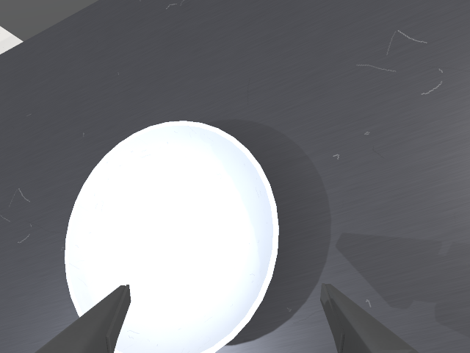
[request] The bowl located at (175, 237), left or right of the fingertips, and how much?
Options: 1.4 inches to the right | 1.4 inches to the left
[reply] 1.4 inches to the left
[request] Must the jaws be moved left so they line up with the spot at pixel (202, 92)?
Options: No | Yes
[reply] Yes
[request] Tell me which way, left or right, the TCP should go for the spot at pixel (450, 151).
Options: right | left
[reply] right
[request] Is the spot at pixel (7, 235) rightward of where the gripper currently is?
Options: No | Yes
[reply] No
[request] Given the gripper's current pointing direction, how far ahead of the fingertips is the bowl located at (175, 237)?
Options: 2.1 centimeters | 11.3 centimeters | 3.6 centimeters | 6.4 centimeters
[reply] 11.3 centimeters
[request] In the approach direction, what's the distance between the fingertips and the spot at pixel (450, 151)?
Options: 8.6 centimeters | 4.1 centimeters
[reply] 8.6 centimeters
